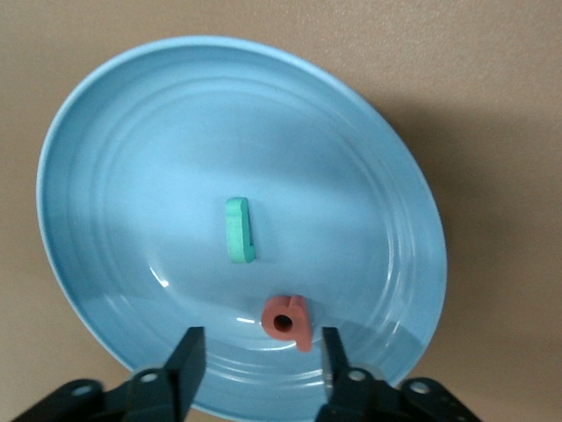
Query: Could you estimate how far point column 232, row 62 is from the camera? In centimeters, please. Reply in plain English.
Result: Measured from the camera, point column 232, row 62 is 13.2 centimeters away.
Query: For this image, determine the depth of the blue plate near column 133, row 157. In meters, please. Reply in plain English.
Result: The distance from the camera to the blue plate near column 133, row 157 is 0.170 meters.
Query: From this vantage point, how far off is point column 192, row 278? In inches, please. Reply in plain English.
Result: From the viewpoint of this photo, point column 192, row 278 is 7.6 inches away.
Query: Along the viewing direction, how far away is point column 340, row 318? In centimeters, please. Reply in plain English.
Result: Point column 340, row 318 appears at a camera distance of 17.8 centimeters.
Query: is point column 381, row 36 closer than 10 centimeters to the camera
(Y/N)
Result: N
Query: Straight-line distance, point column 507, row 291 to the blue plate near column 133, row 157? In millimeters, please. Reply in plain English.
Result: The vector from point column 507, row 291 to the blue plate near column 133, row 157 has a length of 192 millimeters.
